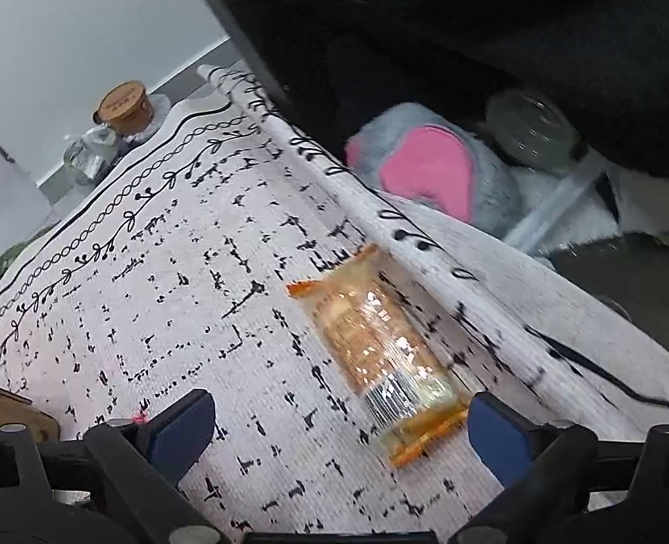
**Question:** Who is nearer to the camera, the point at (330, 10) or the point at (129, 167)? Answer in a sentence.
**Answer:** The point at (330, 10) is nearer the lens.

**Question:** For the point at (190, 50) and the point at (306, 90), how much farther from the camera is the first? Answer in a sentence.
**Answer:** Depth difference is 96.1 centimeters.

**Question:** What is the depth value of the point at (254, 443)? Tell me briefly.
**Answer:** Looks like 23.5 centimeters.

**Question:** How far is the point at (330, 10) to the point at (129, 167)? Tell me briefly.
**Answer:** Approximately 23.1 centimeters.

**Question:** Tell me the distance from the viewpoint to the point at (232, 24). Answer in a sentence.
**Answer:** The point at (232, 24) sits about 24.0 centimeters away.

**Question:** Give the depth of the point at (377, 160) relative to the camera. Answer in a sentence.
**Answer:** I'd say 24.9 centimeters.

